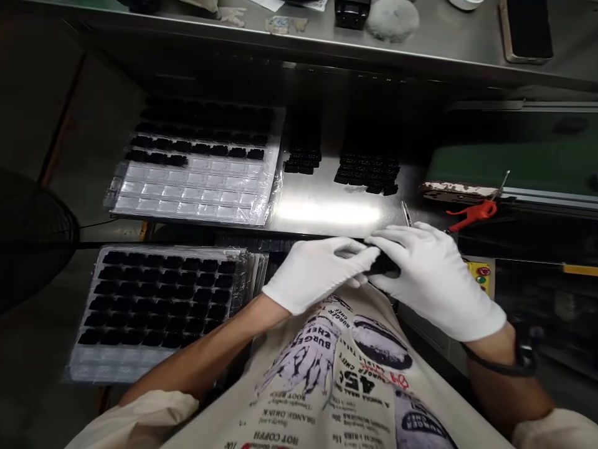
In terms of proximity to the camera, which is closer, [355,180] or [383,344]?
[383,344]

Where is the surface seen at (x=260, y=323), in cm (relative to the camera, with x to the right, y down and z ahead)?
(-3.8, 13.3, 20.4)

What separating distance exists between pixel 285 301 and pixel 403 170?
2.263 feet

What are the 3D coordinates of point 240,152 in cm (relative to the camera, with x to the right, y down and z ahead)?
(-18.5, -30.9, 67.8)

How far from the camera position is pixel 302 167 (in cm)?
66.7

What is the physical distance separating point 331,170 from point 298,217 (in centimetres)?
25.2

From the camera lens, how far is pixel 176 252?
2.438 ft

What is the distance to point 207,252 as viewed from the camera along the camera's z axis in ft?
2.443

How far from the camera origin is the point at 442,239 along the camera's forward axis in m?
0.204

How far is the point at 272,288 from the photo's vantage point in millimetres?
215

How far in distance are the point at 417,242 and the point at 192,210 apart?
66.7 cm

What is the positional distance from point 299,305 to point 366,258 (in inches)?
3.92

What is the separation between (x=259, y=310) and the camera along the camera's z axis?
0.210 m

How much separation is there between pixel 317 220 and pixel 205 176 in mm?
407

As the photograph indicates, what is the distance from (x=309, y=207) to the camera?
0.686 m

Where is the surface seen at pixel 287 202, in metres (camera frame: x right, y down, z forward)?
(-0.035, -0.102, 0.695)

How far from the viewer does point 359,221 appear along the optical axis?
2.181ft

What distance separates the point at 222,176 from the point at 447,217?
0.796 m

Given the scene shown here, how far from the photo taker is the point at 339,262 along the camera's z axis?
215 mm

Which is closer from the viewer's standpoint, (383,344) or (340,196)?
(383,344)
